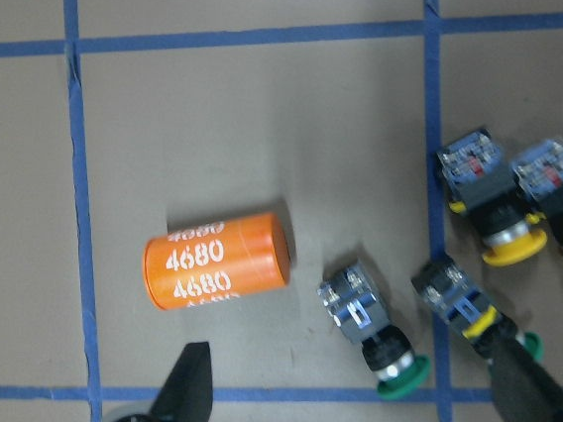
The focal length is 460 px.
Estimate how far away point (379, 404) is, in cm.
30.4
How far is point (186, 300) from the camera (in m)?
0.269
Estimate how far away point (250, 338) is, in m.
0.307
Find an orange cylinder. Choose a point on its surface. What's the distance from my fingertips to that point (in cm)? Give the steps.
Where the fingertips would meet: at (347, 350), depth ≈ 16.0 cm
Orange cylinder: at (233, 259), depth ≈ 25.9 cm
Ahead = object depth - fingertip depth = 25.9 - 16.0 = 9.9 cm
Right of the fingertips ≈ -5.7 cm
Down from the fingertips ≈ -1.6 cm
Total distance = √(ahead² + right² + down²) = √(9.9² + (-5.7)² + (-1.6)²) = 11.5 cm
